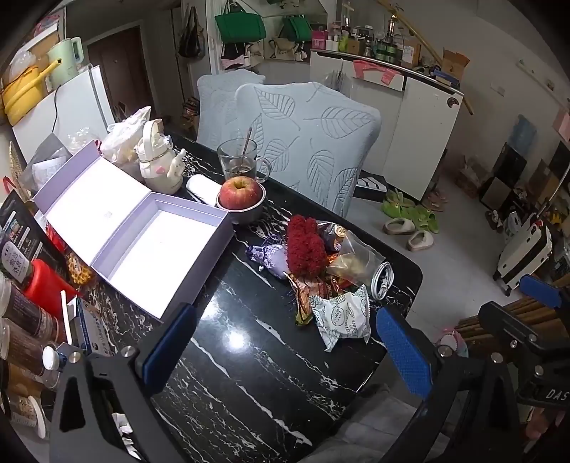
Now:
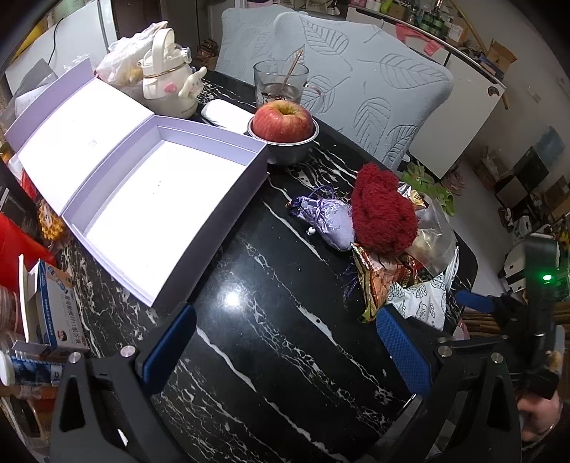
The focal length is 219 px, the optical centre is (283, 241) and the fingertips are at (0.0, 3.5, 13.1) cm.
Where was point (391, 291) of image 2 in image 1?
[312, 301]
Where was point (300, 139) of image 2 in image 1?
[250, 205]
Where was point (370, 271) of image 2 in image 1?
[298, 289]
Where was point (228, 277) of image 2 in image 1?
[210, 304]
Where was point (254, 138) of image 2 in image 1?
[220, 208]
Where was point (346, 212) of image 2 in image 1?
[282, 252]
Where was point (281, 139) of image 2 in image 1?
[237, 207]
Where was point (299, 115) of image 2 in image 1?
[248, 187]
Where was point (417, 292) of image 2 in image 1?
[335, 300]
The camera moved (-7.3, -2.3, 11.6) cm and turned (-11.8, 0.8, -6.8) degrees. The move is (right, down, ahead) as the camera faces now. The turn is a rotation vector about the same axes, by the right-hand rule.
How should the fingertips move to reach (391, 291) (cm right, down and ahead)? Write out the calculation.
Match in image 1: (312, 301)
Lens distortion: too large to triangulate
Depth ≈ 18.6 cm
Right of the camera ≈ 10.2 cm
Down from the camera ≈ 4.8 cm
From the fingertips = (right, down, depth) − fingertips = (10.2, 4.8, 18.6) − (0.0, 3.5, 13.1) = (10.2, 1.3, 5.5) cm
Between the fingers? no
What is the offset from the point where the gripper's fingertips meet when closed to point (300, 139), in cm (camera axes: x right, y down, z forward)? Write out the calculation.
Match in image 1: (250, 205)
Lens distortion: small
With the camera's turn undone = (250, 205) rotated by (11.8, -0.8, 6.8) degrees = (252, 152)
Parallax in x = 252 − 300 = -48 px
Pixels from centre = 252 − 283 = -31 px
Depth = (focal length × move right − pixels from centre × move ahead) ÷ parallax = (219 × (-7.3) − (-31) × 11.6) ÷ (-48) = (-1598.7 − (-359.6)) ÷ (-48) = -1239.1 ÷ (-48) = 25.8 cm
Right of the camera ≈ 2.2 cm
Down from the camera ≈ -12.9 cm
From the fingertips = (right, down, depth) − fingertips = (2.2, -12.9, 25.8) − (0.0, 3.5, 13.1) = (2.2, -16.4, 12.7) cm
Between the fingers? no
